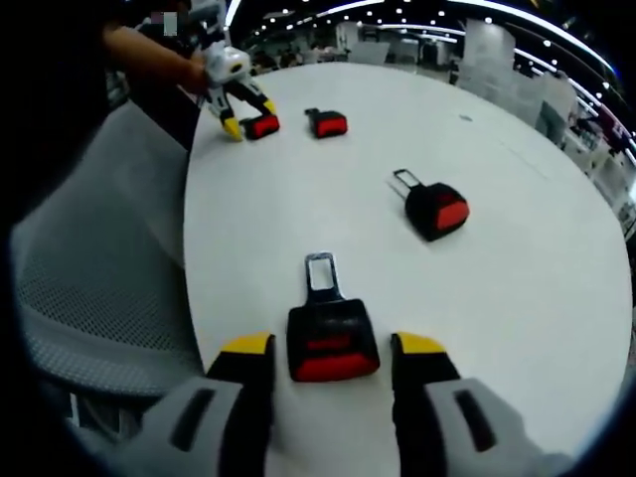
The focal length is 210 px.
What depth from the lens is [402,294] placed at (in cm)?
13.9

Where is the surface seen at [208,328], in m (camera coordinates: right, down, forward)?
(-0.089, 0.064, 0.131)

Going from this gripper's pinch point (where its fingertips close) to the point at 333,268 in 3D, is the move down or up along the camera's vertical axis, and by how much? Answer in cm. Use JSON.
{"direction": "up", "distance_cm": 4.4}

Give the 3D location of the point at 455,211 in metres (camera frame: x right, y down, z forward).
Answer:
(0.109, -0.027, 0.150)

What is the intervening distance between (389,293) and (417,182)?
137 millimetres

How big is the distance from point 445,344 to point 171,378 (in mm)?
190

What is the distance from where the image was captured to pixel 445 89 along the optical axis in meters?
0.611

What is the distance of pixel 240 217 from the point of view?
0.650 feet

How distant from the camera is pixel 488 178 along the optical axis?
8.57 inches

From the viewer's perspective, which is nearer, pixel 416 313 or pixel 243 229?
pixel 416 313

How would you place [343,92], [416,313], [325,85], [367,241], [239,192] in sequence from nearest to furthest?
[416,313], [367,241], [239,192], [343,92], [325,85]

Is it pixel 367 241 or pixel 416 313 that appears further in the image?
pixel 367 241

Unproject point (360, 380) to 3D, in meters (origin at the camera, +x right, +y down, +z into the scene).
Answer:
(0.021, 0.084, 0.107)

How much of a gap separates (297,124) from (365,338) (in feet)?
1.182

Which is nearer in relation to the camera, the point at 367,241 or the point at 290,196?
the point at 367,241

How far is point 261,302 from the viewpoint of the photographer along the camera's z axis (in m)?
0.144

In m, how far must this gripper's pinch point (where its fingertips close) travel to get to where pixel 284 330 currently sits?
0.032

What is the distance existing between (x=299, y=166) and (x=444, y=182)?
0.177 meters

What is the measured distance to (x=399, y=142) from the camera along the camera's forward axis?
271 millimetres

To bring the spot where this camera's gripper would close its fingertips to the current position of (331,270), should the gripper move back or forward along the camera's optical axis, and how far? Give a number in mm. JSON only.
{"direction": "forward", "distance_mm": 25}

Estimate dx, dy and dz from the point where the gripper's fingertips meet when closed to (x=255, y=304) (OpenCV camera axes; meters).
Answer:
(-0.055, -0.017, 0.017)

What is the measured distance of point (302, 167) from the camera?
24.1cm

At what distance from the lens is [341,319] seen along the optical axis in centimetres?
10.8

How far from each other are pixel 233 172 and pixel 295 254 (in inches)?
6.70

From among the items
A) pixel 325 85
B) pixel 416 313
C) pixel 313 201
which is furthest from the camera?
pixel 325 85

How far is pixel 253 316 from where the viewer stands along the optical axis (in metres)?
0.137

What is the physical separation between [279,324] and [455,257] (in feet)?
0.488
